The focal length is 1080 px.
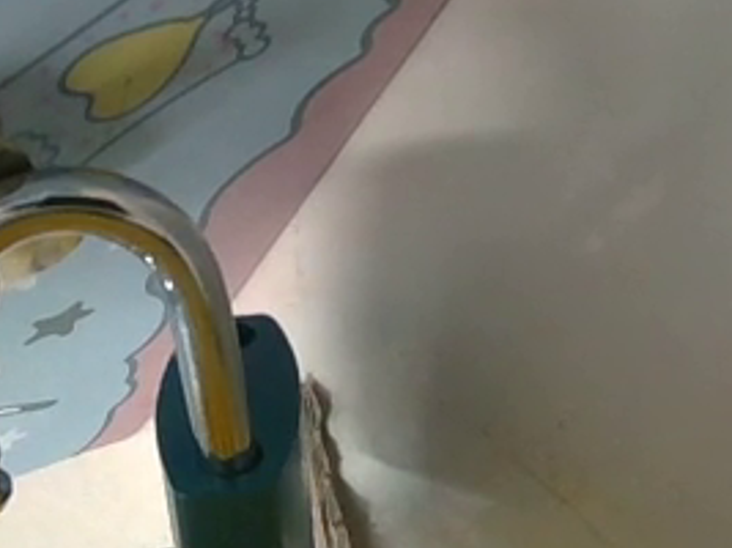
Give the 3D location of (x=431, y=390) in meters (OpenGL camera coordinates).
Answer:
(0.006, -0.010, -0.097)

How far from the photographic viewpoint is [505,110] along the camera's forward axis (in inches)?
3.24

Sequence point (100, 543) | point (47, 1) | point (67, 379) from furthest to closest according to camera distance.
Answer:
point (100, 543) → point (67, 379) → point (47, 1)

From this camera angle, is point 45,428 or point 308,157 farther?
point 45,428

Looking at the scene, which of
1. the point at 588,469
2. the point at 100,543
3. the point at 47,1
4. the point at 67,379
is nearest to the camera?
the point at 47,1

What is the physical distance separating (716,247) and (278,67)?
0.033 m

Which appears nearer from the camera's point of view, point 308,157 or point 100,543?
point 308,157

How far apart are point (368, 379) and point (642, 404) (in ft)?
0.102

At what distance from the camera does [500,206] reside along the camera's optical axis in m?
0.085

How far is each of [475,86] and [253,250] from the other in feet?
0.113

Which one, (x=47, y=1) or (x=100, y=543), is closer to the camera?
(x=47, y=1)

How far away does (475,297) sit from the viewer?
90 mm

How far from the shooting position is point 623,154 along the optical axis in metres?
0.075

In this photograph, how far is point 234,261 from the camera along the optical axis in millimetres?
109

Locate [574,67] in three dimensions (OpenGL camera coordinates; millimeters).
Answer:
(14, 14, -77)

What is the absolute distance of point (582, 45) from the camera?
0.248 ft

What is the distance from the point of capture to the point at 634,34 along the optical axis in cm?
7.2

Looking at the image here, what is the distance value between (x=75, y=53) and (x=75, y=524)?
0.415 ft

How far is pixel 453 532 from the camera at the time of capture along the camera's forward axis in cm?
9.9

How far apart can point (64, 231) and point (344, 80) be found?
29 mm

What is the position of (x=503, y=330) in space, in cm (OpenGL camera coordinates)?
(1.1, -0.4, -8.8)

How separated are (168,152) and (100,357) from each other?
0.036 metres

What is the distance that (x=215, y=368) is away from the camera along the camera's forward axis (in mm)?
74
